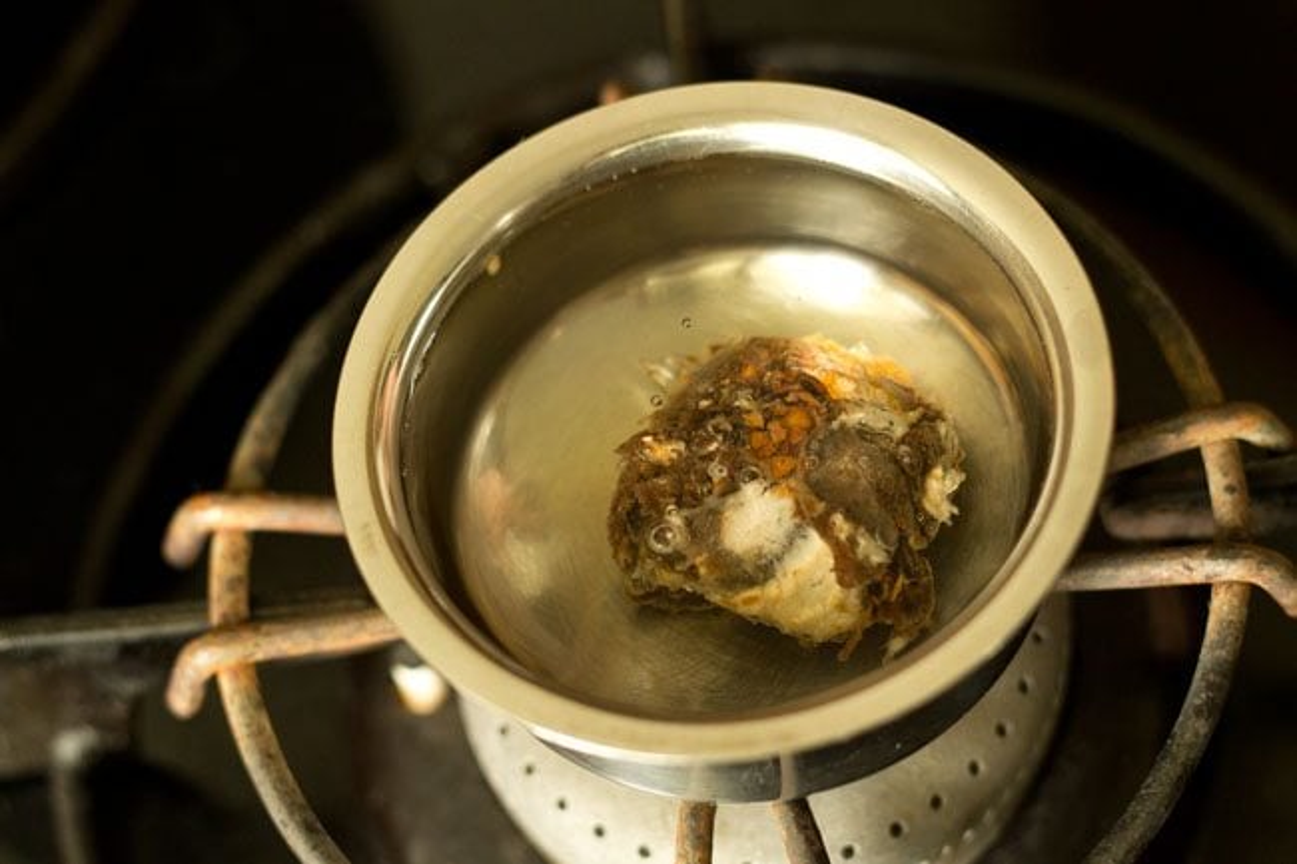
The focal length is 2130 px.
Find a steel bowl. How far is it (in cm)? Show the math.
Position in the image: (603, 348)
Endpoints: (358, 557), (1082, 270)
Size in the image = √((1082 - 358)² + (557 - 270)²) = 779 px
Physical size ≈ 13.4 cm
Depth = focal length × physical size / size in the image = 2130 × 13.4 / 779 = 36.6 cm
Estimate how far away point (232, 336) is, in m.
0.464
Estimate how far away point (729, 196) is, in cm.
38.8
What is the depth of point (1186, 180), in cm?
45.5
